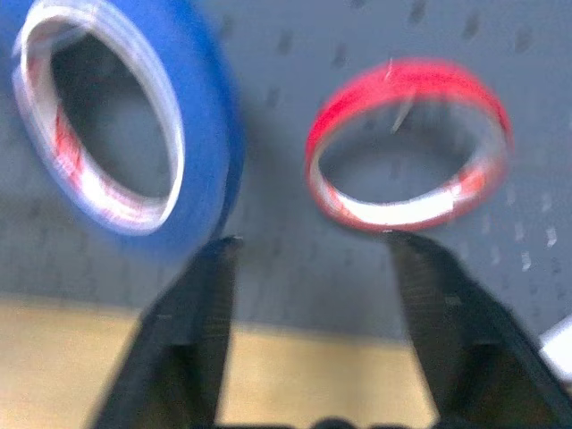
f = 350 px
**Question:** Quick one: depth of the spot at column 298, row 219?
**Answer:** Approximately 20.3cm.

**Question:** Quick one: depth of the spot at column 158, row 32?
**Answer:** Approximately 9.6cm.

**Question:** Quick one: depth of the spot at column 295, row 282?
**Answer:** Approximately 24.1cm.

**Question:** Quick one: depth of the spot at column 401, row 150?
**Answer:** Approximately 17.1cm.

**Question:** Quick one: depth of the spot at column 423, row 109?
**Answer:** Approximately 15.4cm.

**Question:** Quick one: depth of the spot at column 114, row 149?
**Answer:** Approximately 16.2cm.

